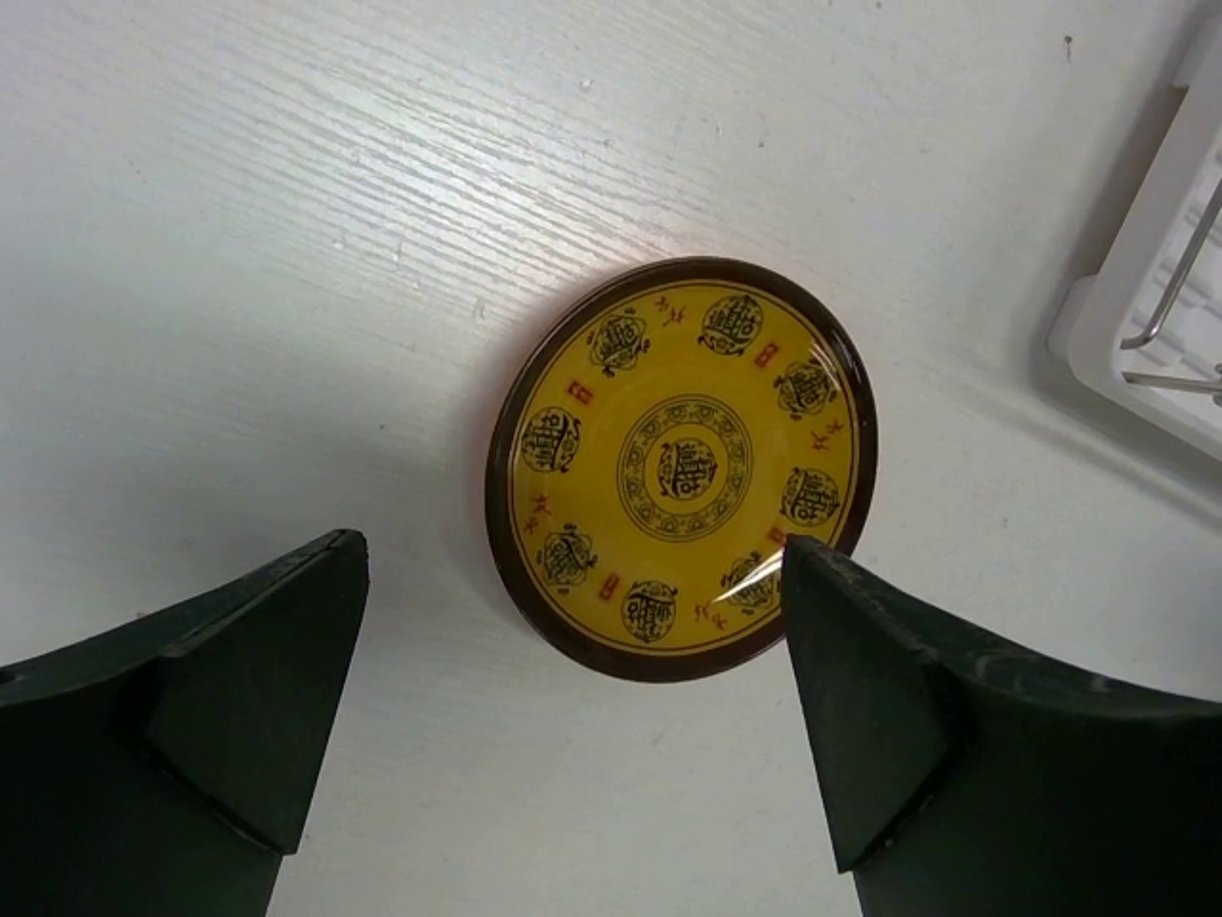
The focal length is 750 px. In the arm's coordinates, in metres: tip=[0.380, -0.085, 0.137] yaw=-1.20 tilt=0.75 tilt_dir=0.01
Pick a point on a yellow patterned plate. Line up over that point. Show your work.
Yellow patterned plate: at (684, 425)
Spot straight below the gripper: (487, 462)
Gap right in the image ≈ 0.073 m
Gap up in the image ≈ 0.007 m
Image right, in the arm's axes = (cos(yaw), sin(yaw)) = (cos(-1.20), sin(-1.20)) = (0.362, -0.932)
Image up, in the arm's axes = (-sin(yaw), cos(yaw)) = (0.932, 0.362)
Move = gap right * image right + gap up * image up = 0.073 * (0.362, -0.932) + 0.007 * (0.932, 0.362) = (0.033, -0.066) m
Goal = tip + move = (0.380, -0.085) + (0.033, -0.066) = (0.413, -0.151) m
Distance to move = sqrt(0.033^2 + (-0.066)^2) = 0.074 m
Lined up already (within 0.02 m)? 0.074 >= 0.02, so no
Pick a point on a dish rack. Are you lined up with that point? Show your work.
Dish rack: at (1138, 325)
Spot straight below the gripper: (487, 462)
Gap right in the image ≈ 0.253 m
Gap up in the image ≈ 0.042 m
Image right, in the arm's axes = (cos(yaw), sin(yaw)) = (cos(-1.20), sin(-1.20)) = (0.362, -0.932)
Image up, in the arm's axes = (-sin(yaw), cos(yaw)) = (0.932, 0.362)
Move = gap right * image right + gap up * image up = 0.253 * (0.362, -0.932) + 0.042 * (0.932, 0.362) = (0.131, -0.221) m
Goal = tip + move = (0.380, -0.085) + (0.131, -0.221) = (0.511, -0.306) m
Distance to move = sqrt(0.131^2 + (-0.221)^2) = 0.257 m
Lined up (within 0.02 m)? 0.257 >= 0.02, so no
